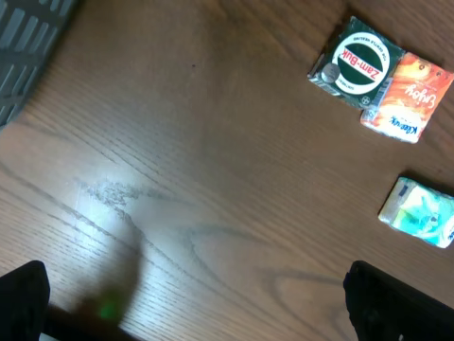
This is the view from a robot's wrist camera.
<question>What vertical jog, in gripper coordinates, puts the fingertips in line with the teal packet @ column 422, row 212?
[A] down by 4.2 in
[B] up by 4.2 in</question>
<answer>[A]</answer>
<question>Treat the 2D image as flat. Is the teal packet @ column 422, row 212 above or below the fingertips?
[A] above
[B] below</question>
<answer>[A]</answer>
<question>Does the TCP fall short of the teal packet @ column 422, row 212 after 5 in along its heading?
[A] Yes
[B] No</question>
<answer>[A]</answer>
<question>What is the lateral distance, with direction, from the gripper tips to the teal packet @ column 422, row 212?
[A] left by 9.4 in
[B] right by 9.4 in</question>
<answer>[B]</answer>
